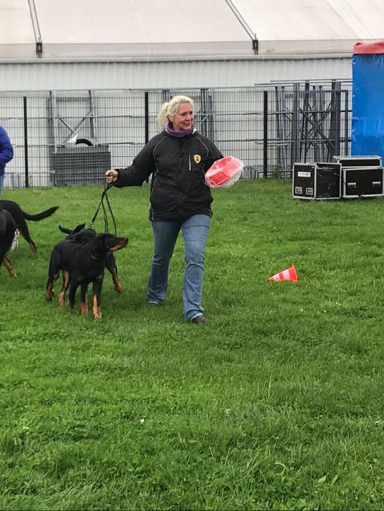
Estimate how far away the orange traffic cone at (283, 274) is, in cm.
792.2
